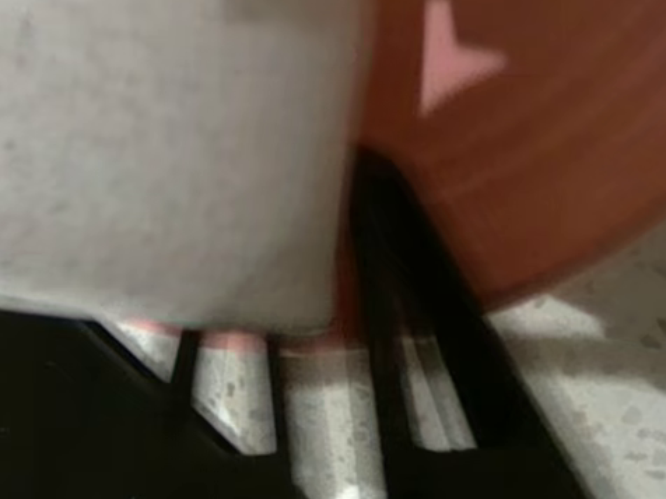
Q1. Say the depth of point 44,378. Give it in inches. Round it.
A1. 8 inches

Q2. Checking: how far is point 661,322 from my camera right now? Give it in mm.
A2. 136 millimeters

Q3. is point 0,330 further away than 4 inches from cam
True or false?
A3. True

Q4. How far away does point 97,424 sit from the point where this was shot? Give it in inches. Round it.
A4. 8 inches

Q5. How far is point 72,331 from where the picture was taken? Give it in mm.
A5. 192 millimeters

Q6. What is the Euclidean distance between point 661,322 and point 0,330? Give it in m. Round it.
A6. 0.14 meters

